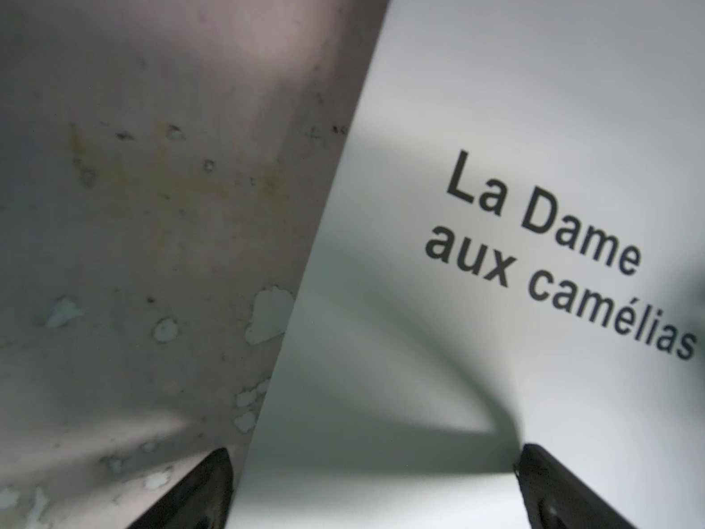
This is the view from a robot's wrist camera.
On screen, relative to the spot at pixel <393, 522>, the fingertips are higher.
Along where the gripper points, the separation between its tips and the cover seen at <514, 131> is 0.024 metres.
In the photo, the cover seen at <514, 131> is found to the right of the gripper.
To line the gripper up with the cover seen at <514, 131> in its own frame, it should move 0.037 metres right and 0.086 metres up.
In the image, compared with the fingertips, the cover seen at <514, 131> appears higher.
